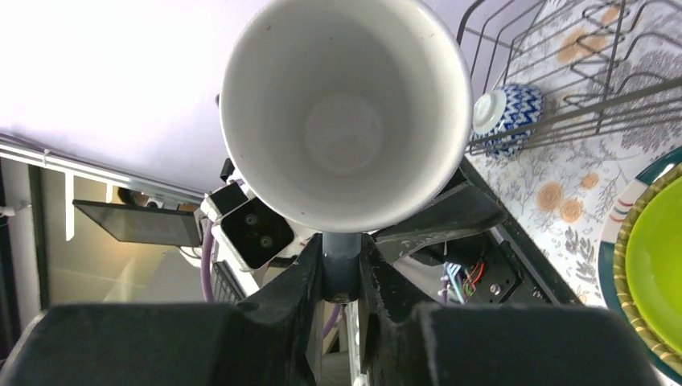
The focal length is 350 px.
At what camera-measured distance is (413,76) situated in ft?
0.356

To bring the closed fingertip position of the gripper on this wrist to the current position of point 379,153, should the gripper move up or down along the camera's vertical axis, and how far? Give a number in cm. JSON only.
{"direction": "up", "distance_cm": 3.5}

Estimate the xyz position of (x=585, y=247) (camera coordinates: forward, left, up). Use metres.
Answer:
(0.378, -0.265, -0.055)

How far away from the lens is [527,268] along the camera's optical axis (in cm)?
44.9

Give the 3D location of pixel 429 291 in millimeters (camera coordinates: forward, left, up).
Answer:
(649, -158, -176)

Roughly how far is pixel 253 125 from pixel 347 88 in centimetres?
3.9

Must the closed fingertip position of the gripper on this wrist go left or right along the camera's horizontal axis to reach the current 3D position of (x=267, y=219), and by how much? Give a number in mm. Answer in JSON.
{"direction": "left", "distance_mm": 51}

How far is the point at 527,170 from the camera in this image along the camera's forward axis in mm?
497

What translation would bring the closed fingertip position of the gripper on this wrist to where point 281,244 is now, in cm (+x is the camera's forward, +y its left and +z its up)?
(9.0, 4.2, -1.4)

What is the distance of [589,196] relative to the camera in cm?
39.1

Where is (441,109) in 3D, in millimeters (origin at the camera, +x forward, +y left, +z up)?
(103, -29, 26)

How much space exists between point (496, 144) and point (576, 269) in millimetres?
197

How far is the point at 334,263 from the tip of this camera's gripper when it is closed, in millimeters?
30

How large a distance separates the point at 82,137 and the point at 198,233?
313 mm

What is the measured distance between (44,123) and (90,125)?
0.089m

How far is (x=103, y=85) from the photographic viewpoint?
0.679 m

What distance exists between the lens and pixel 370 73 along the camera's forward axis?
0.383ft

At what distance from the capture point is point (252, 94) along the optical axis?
0.102 metres

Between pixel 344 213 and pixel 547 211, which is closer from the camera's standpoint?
pixel 344 213

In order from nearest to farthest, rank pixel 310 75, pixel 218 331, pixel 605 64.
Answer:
1. pixel 218 331
2. pixel 310 75
3. pixel 605 64

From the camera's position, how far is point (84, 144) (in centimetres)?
74.3

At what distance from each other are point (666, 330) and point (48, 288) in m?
3.910

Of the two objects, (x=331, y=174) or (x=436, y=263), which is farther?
(x=436, y=263)

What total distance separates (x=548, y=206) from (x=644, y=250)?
0.532 ft

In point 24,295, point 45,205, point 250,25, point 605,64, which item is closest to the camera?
point 250,25

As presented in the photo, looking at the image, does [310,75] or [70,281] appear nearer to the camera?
[310,75]

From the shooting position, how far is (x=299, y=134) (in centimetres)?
12.8
